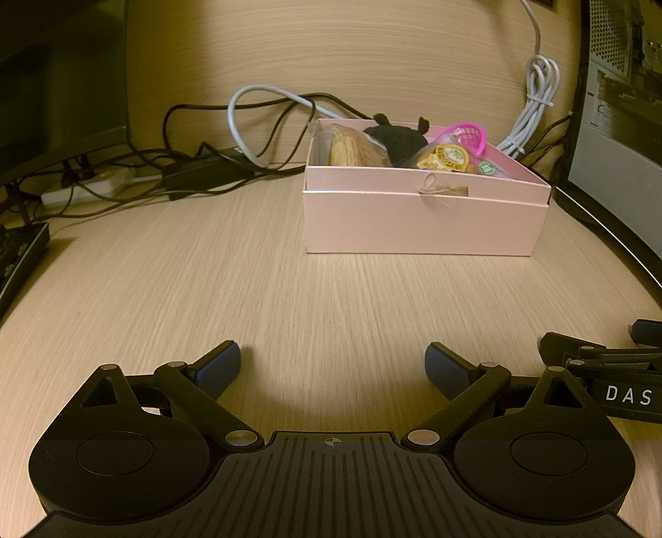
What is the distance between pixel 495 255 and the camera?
235 mm

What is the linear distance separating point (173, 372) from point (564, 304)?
0.831ft

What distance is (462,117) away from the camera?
368 mm

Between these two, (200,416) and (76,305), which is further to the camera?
(76,305)

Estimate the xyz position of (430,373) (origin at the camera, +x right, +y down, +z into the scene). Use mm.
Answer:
(47, 52, 138)

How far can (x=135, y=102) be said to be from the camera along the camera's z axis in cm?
32.7

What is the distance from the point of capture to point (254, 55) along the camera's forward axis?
31.3cm

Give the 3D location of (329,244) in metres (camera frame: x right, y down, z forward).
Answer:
(-0.004, -0.017, 0.227)

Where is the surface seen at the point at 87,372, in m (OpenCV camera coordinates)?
(-0.154, 0.066, 0.137)

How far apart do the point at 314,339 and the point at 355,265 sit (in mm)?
72

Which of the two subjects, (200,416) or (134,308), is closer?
(200,416)

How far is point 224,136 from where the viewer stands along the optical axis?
37.7 centimetres

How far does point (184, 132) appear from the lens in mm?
367

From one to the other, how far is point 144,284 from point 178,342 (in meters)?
0.07

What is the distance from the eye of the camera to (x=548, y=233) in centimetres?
27.3

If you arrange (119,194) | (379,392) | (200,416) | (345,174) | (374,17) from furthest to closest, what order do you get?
(119,194) > (374,17) > (345,174) > (379,392) > (200,416)

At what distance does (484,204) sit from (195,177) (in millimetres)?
302

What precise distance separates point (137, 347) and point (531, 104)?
50.5 cm

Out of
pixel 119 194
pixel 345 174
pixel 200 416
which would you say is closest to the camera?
pixel 200 416

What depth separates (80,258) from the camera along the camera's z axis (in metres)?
0.23

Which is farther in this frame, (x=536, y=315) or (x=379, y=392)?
(x=536, y=315)

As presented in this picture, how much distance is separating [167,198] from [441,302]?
1.055 feet

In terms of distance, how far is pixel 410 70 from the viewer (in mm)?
332
